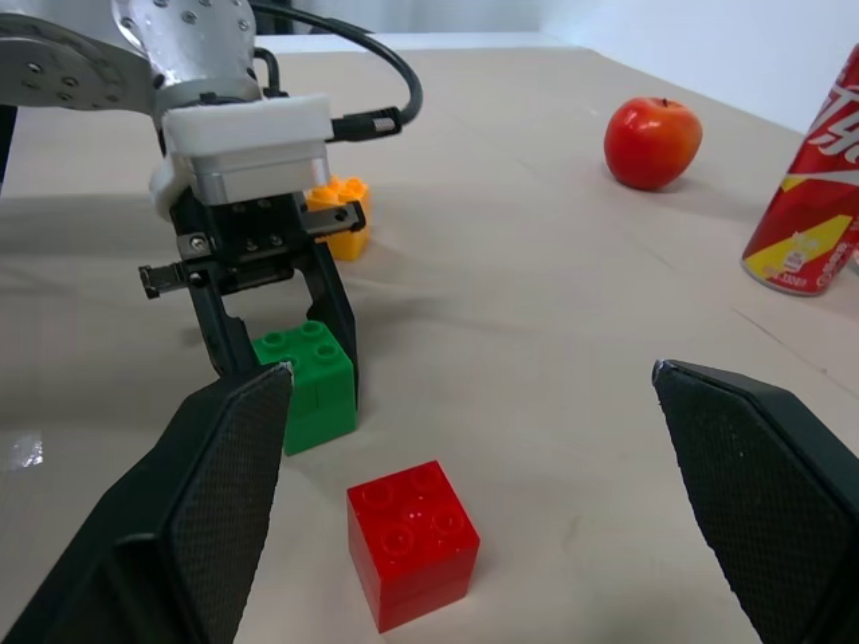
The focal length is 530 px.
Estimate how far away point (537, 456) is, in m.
0.219
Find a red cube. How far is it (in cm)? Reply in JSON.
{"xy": [412, 537], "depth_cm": 14.8}
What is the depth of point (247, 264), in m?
0.219
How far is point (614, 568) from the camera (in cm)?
18.4
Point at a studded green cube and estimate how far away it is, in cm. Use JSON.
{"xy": [324, 415], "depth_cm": 20.3}
